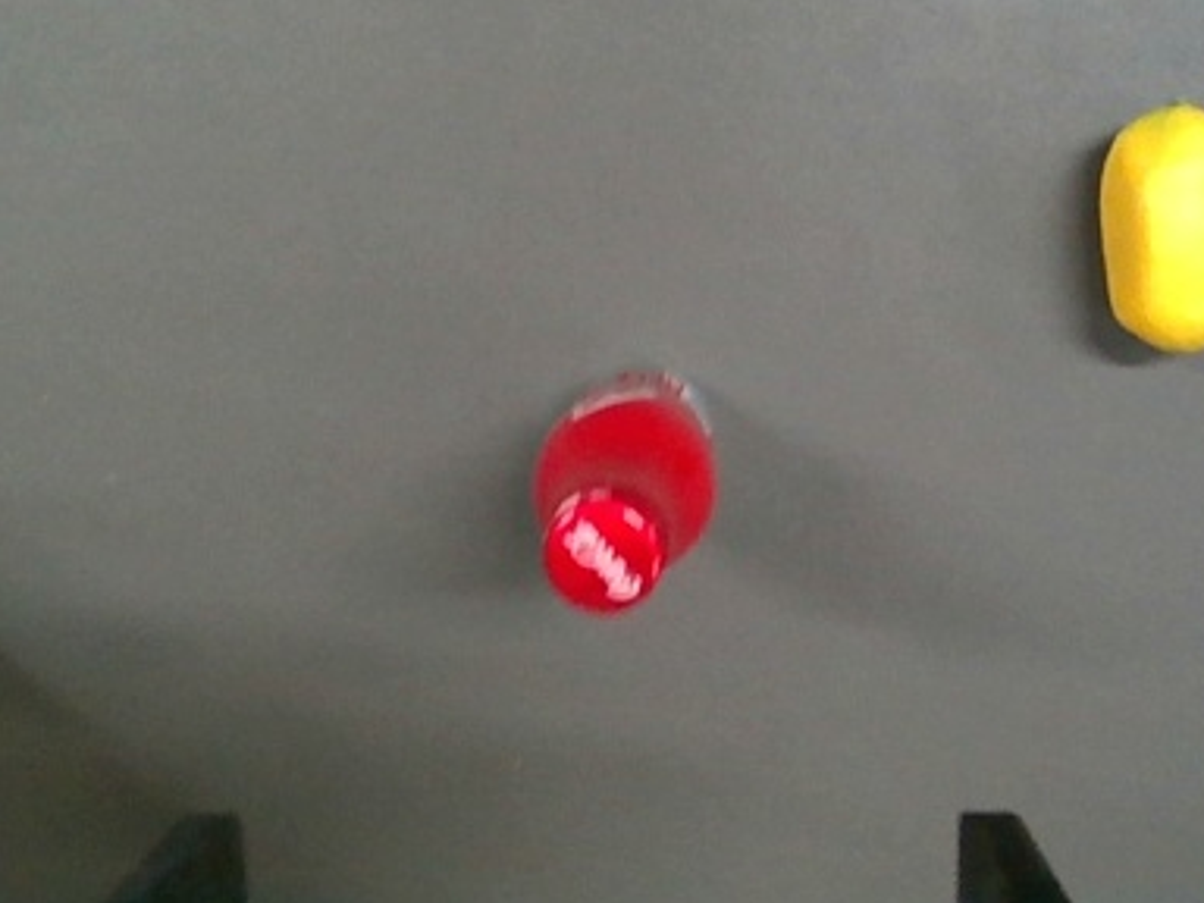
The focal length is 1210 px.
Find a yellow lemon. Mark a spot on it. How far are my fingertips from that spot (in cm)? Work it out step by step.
Where the fingertips would meet: at (588, 836), depth ≈ 15.5 cm
Yellow lemon: at (1183, 202), depth ≈ 39.2 cm
Forward = object depth − fingertip depth = 39.2 − 15.5 = 23.7 cm
Right of the fingertips ≈ 17.9 cm
Down from the fingertips ≈ -12.5 cm
Straight-line distance = √(forward² + right² + down²) = √(23.7² + 17.9² + (-12.5)²) = 32.2 cm
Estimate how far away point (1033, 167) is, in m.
0.435
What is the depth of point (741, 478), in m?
0.450
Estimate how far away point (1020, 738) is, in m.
0.463
